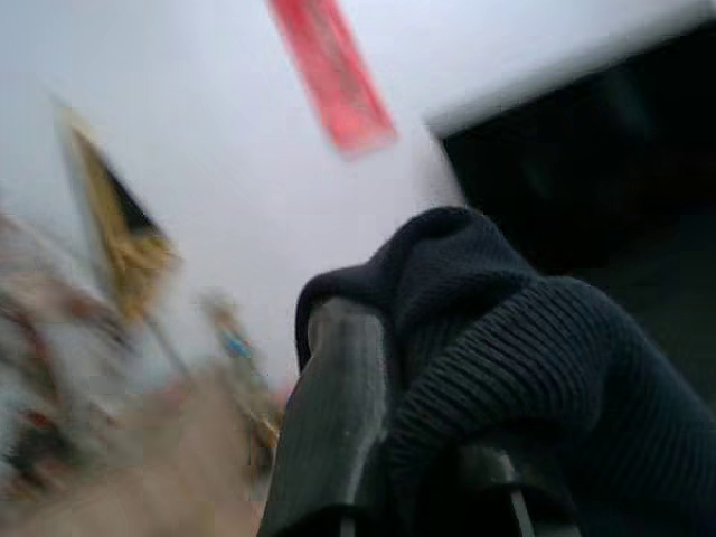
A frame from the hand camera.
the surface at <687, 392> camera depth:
6.9 centimeters
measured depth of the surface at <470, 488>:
6.8 centimeters
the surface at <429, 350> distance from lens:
6.9 centimeters
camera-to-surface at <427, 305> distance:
7.1 centimeters
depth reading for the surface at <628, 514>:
6.9 centimeters
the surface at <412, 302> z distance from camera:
7.4 centimeters
